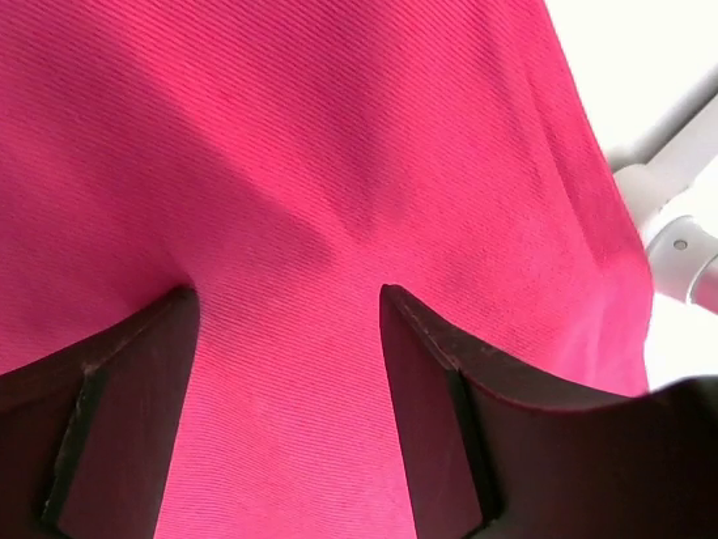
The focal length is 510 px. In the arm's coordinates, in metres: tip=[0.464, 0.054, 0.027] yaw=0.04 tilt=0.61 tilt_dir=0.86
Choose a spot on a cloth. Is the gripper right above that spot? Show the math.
Cloth: pixel (287, 115)
Spot straight below the gripper: (278, 288)
Offset right in the image ≈ 0.006 m
Offset up in the image ≈ 0.050 m
Image right, in the arm's axes = (cos(yaw), sin(yaw)) = (cos(0.04), sin(0.04)) = (0.999, 0.040)
Image up, in the arm's axes = (-sin(yaw), cos(yaw)) = (-0.040, 0.999)
Move = offset right * image right + offset up * image up = 0.006 * (0.999, 0.040) + 0.050 * (-0.040, 0.999) = (0.004, 0.050) m
Goal = tip + move = (0.464, 0.054) + (0.004, 0.050) = (0.468, 0.104) m
Distance to move = sqrt(0.004^2 + 0.050^2) = 0.050 m
Lined up (within 0.02 m)? 0.050 >= 0.02, so no
